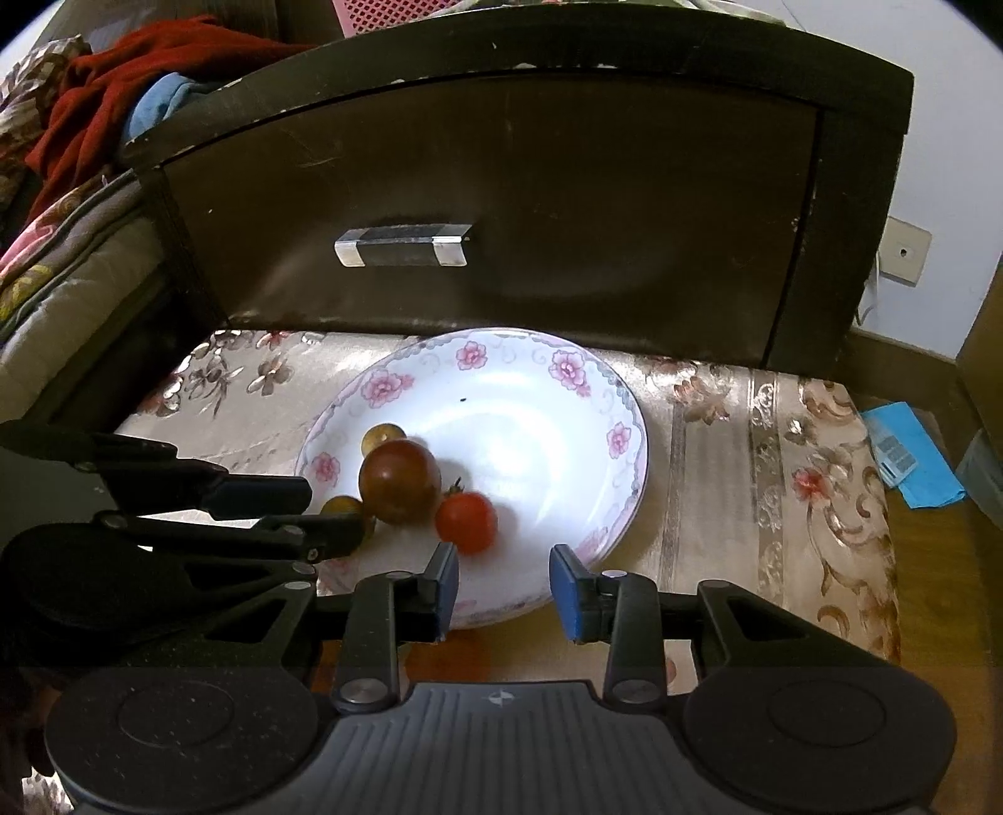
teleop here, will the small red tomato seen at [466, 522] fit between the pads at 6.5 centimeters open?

Yep

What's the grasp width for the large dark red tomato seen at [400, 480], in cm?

4.0 centimeters

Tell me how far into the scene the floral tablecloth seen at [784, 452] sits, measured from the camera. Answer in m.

0.229 meters

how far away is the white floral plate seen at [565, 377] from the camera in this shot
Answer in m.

0.262 meters

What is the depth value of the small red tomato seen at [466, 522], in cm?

20.2 centimeters

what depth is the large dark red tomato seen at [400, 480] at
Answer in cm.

21.1 centimeters

